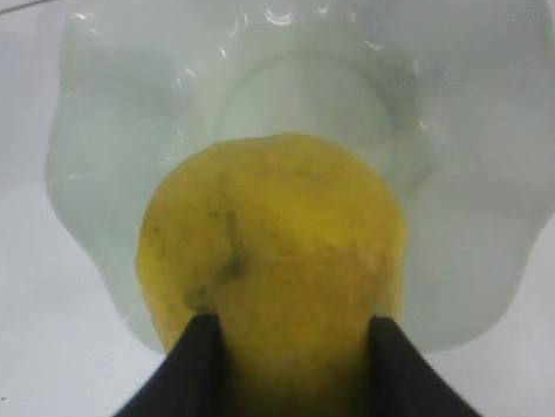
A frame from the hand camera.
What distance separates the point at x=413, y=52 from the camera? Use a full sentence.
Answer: The distance from the camera to the point at x=413, y=52 comes out to 11.1 inches.
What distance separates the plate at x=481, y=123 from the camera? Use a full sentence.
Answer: The distance from the camera to the plate at x=481, y=123 comes out to 10.2 inches.
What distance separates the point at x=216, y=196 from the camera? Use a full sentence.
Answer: The distance from the camera to the point at x=216, y=196 comes out to 4.7 inches.
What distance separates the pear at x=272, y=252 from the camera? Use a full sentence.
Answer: The distance from the camera to the pear at x=272, y=252 comes out to 4.3 inches.
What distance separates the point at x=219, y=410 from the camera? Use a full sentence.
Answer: The distance from the camera to the point at x=219, y=410 comes out to 4.0 inches.
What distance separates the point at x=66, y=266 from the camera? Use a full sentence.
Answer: The distance from the camera to the point at x=66, y=266 comes out to 11.5 inches.
